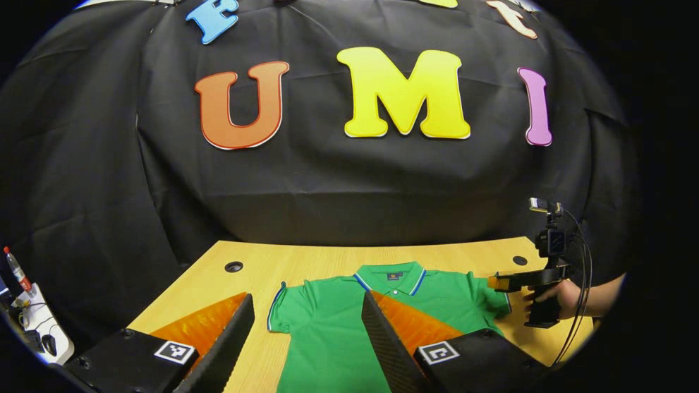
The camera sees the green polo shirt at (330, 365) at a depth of 23.7 cm.
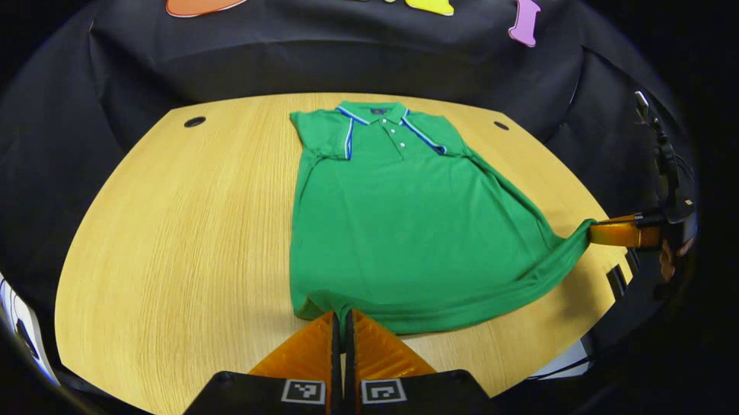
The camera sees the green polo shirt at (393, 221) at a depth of 26.7 cm.
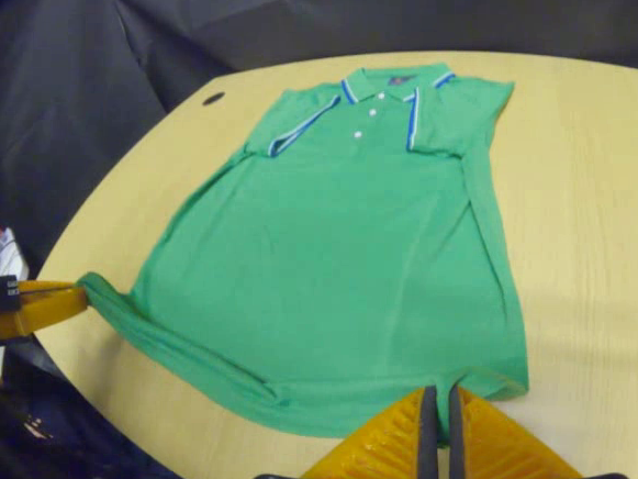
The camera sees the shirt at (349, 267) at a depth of 28.9 cm.
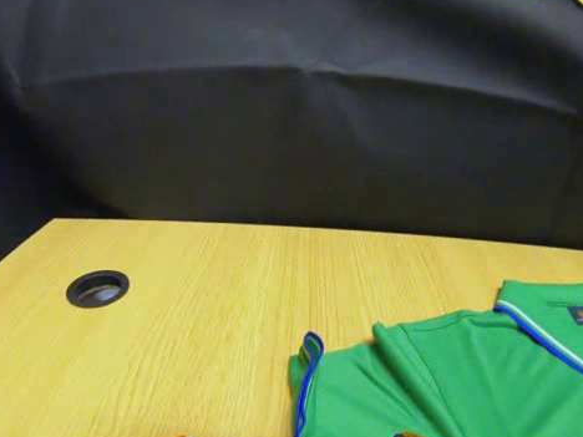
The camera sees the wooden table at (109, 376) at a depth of 18.6 cm.
